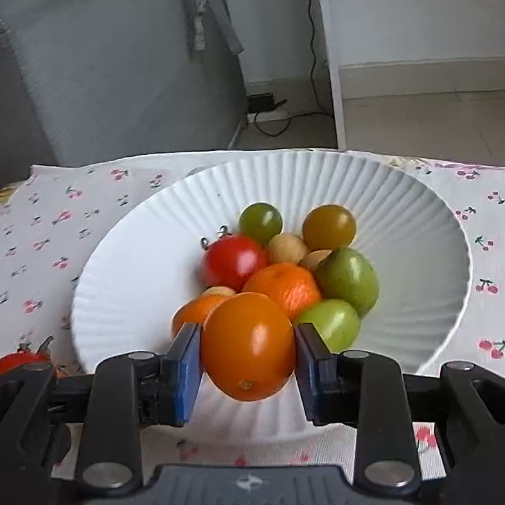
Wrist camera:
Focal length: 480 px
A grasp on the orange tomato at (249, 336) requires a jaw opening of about 1.1 inches.
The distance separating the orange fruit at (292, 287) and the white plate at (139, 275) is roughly 3.9 inches.
